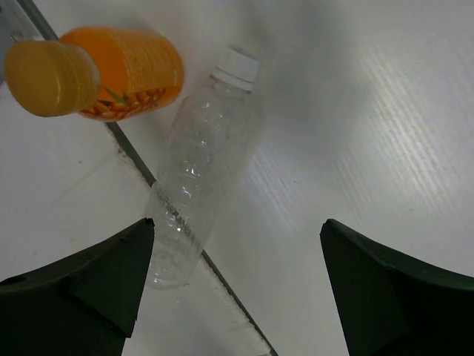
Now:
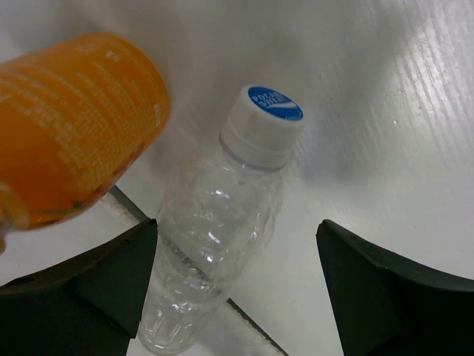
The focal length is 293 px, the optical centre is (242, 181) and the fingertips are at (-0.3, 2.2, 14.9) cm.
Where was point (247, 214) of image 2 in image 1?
[230, 135]
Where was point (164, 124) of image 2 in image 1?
[178, 89]
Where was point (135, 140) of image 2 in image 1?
[161, 81]
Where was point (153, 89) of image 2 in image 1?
[174, 59]
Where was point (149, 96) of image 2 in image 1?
[172, 62]
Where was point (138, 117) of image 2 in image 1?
[164, 69]
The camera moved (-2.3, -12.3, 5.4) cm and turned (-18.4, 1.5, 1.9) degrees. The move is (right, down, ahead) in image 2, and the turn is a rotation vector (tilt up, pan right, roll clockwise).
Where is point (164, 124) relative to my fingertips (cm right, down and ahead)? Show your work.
In image 1: (178, 89)
Lens distortion: small
Without the rotation = (178, 89) rotated by (18.4, -1.5, -1.9) degrees = (152, -29)
Shift in y = -29 - 124 = -153 px
Pixels from centre = -29 - 181 = -210 px
Depth = (focal length * move down - pixels from centre * move ahead) / shift = (293 * (-12.3) - (-210) * 5.4) / (-153) = (-3603.9 - (-1134)) / (-153) = -2469.9 / (-153) = 16.1 cm
Right of the camera = (x - centre x) * depth / focal length = (164 - 242) * 16.1 / 293 = -4.3 cm
Down from the camera = (y - centre y) * depth / focal length = (124 - 181) * 16.1 / 293 = -3.1 cm
From the fingertips = (right, down, depth) - fingertips = (-4.3, -3.1, 16.1) - (-0.3, 2.2, 14.9) = (-4.0, -5.3, 1.2) cm
Would closing now pinch that exact spot? no
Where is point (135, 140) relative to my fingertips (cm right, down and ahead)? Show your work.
In image 1: (161, 81)
Lens distortion: small
Without the rotation = (161, 81) rotated by (18.4, -1.5, -1.9) degrees = (131, -40)
Shift in y = -40 - 140 = -180 px
Pixels from centre = -40 - 181 = -221 px
Depth = (focal length * move down - pixels from centre * move ahead) / shift = (293 * (-12.3) - (-221) * 5.4) / (-180) = (-3603.9 - (-1193.4)) / (-180) = -2410.5 / (-180) = 13.4 cm
Right of the camera = (x - centre x) * depth / focal length = (135 - 242) * 13.4 / 293 = -4.9 cm
Down from the camera = (y - centre y) * depth / focal length = (140 - 181) * 13.4 / 293 = -1.9 cm
From the fingertips = (right, down, depth) - fingertips = (-4.9, -1.9, 13.4) - (-0.3, 2.2, 14.9) = (-4.6, -4.1, -1.5) cm
Would closing now pinch that exact spot? no
